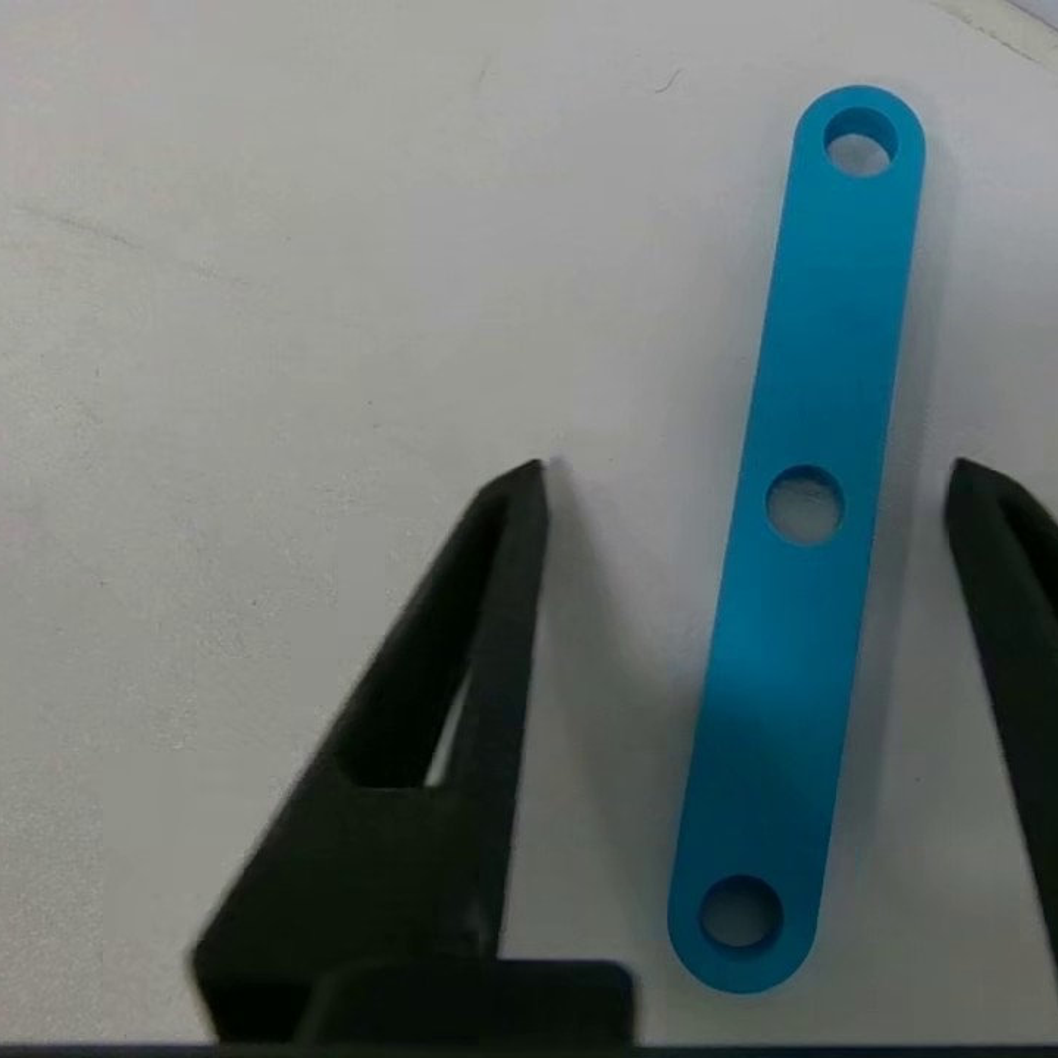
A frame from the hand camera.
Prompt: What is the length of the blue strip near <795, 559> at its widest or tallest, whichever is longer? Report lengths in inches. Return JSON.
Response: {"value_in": 4.7}

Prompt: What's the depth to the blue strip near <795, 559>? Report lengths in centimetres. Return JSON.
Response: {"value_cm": 12.1}

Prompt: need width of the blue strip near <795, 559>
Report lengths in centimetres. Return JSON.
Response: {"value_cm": 1.8}

